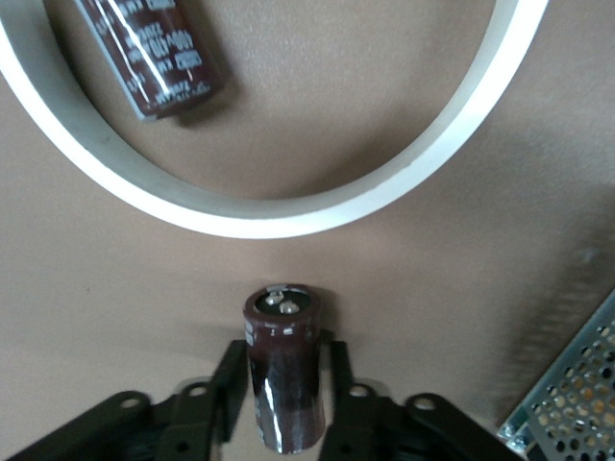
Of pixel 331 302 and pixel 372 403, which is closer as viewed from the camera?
pixel 372 403

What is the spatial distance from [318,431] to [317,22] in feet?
0.496

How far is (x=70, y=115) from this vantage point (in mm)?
122

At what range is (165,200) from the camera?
0.403 feet

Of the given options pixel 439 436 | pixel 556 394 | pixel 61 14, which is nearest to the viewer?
pixel 439 436

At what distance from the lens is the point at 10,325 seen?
0.172 m

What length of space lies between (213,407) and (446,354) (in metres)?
0.099

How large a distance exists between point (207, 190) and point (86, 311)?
0.271 feet

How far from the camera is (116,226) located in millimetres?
151

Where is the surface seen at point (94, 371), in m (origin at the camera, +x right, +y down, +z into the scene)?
(-0.103, 0.065, 0.177)

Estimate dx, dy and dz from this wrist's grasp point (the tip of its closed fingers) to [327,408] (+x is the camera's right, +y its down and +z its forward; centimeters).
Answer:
(1.8, 1.8, 0.6)

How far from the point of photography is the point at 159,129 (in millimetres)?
137

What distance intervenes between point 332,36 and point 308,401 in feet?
0.427

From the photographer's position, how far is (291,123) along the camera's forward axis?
13.2cm

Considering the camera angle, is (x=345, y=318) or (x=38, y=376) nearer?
(x=345, y=318)

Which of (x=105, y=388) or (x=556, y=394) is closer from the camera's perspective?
(x=556, y=394)

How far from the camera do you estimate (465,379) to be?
160mm

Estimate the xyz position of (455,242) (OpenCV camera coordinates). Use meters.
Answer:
(0.055, 0.003, 0.141)

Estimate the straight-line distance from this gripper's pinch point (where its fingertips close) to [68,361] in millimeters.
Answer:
106

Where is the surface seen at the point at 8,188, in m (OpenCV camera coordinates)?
(-0.122, -0.019, 0.149)

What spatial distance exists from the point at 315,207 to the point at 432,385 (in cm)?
10.1

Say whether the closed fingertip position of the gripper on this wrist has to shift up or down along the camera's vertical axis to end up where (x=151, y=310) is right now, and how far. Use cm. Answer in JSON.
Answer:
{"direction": "up", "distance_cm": 2.9}

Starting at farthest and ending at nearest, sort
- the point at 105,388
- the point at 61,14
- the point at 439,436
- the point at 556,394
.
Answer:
the point at 105,388 > the point at 556,394 > the point at 61,14 > the point at 439,436

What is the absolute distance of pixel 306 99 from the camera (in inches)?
5.07

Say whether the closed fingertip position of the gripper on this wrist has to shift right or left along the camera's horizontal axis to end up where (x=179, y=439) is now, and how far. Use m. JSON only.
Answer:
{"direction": "left", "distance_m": 0.021}

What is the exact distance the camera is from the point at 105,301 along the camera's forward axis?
0.163m

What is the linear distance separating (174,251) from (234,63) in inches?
2.99
